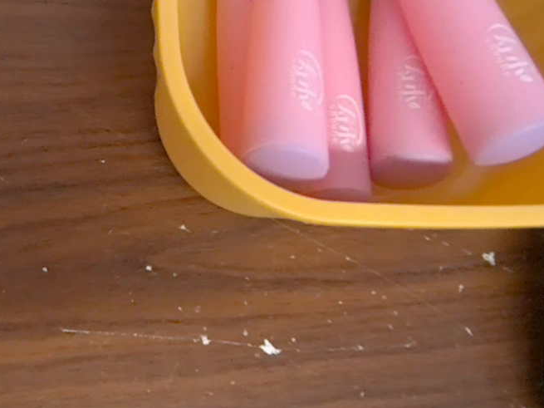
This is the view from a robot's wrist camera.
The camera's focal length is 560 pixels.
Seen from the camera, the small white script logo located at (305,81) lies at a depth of 18.1 cm.
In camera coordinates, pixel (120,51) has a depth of 21.5 cm.
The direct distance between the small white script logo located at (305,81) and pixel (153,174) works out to 6.8 cm.
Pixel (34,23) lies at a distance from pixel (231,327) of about 13.5 cm.
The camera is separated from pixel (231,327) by 21.9 cm.
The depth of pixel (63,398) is 19.1 cm.
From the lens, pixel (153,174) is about 21.4 cm away.
